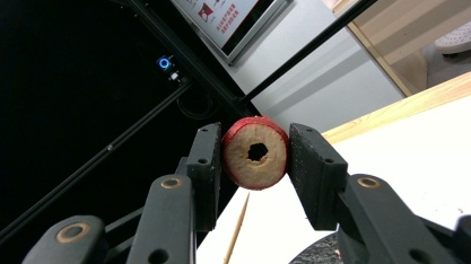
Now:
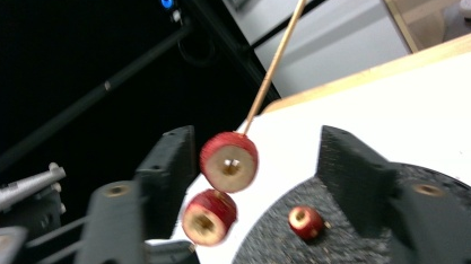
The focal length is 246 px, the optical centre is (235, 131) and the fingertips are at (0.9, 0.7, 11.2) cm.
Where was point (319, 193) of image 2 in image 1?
[325, 261]
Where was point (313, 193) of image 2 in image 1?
[320, 261]
